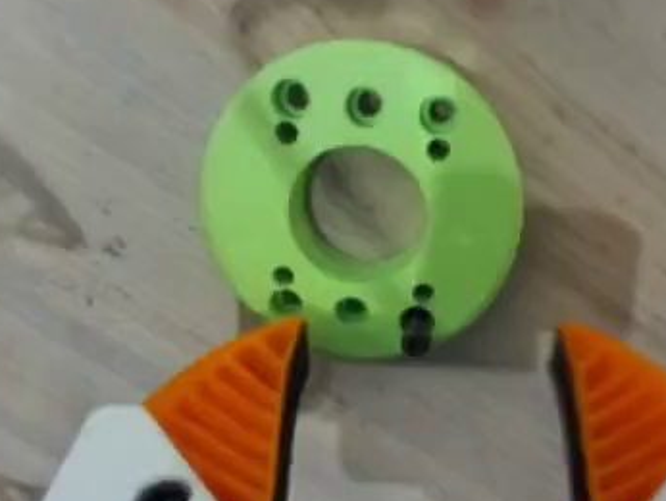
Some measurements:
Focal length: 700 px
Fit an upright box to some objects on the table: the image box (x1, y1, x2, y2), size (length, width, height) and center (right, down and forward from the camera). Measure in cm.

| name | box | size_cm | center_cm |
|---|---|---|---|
| green ring-shaped plastic part | [200, 40, 524, 358] | [8.5, 8.5, 2.0] | [0.9, -1.4, 20.3] |

